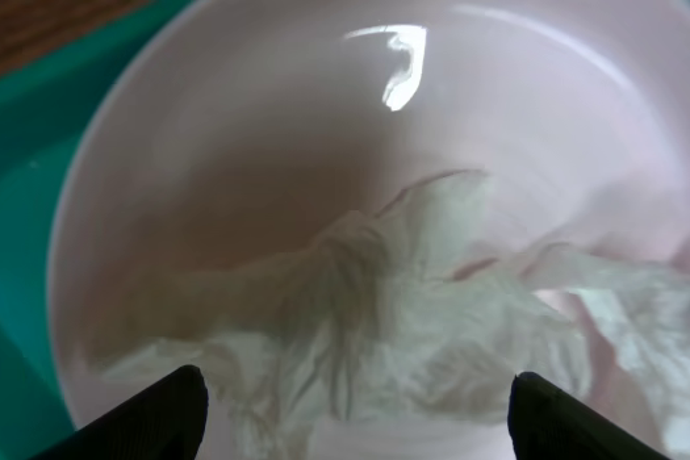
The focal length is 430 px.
In its own frame, the gripper should go toward the teal tray seen at 12,125 by 3.3 in left and 2.0 in up.
In the pointing direction, the distance still to close between the jaws and the teal tray seen at 12,125 is 1.3 in.
